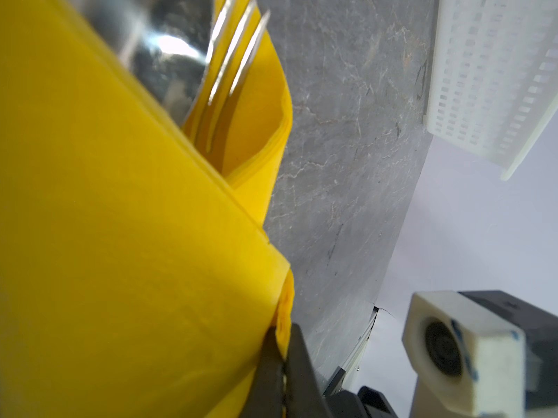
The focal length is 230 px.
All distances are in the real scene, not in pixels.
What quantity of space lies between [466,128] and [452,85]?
0.055 meters

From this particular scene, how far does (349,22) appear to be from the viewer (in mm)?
114

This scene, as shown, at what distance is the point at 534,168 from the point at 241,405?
60.4 centimetres

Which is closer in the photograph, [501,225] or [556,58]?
[556,58]

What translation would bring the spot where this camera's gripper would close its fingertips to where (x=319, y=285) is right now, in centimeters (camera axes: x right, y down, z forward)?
(3.5, 0.9, 10.2)

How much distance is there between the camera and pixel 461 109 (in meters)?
0.260

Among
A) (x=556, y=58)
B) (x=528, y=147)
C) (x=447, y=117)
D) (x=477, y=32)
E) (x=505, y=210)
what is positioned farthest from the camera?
(x=505, y=210)

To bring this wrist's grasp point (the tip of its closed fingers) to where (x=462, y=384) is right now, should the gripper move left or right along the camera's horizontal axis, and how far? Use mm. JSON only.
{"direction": "right", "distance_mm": 69}

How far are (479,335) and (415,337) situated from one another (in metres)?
0.036

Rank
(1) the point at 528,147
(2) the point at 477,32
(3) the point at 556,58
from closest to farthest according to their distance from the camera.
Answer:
(3) the point at 556,58, (2) the point at 477,32, (1) the point at 528,147

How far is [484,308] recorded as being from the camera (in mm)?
92

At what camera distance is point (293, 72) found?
0.312ft

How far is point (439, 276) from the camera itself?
0.526 metres

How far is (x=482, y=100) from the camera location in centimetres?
23.5

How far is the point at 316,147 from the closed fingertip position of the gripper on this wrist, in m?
0.089

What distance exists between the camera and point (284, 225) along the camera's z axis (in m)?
0.125

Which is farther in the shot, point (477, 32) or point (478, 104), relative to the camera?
point (478, 104)

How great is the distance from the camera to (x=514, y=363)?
7.5 cm

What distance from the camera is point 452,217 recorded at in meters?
0.494

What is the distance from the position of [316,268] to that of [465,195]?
465 mm

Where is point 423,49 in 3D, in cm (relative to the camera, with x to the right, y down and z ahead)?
(13.7, -14.2, 22.1)

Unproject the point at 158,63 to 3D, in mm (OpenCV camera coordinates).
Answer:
(-29, -33, 56)

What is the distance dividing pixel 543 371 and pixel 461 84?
257mm

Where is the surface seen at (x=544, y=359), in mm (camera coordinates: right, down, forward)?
(82, 44, 73)

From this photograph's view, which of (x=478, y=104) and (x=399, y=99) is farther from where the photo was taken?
(x=478, y=104)

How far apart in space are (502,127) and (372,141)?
15.9 cm

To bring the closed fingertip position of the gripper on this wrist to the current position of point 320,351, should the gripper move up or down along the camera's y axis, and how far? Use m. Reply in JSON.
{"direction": "down", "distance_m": 0.099}
